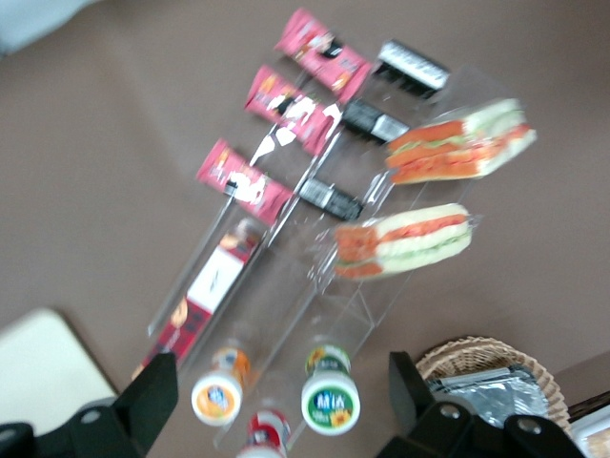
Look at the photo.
Query: What's the sandwich @ (x=467, y=142)'s width?
[A] 0.031m
[B] 0.017m
[C] 0.056m
Result: C
Query: Determine the length of the sandwich @ (x=467, y=142).
[A] 0.185m
[B] 0.132m
Result: B
